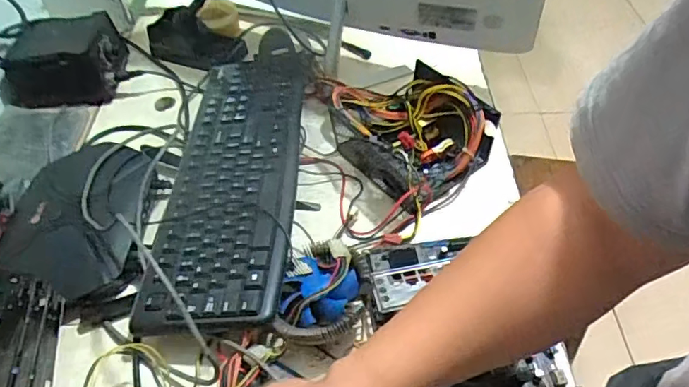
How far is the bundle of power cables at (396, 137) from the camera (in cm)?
69.1
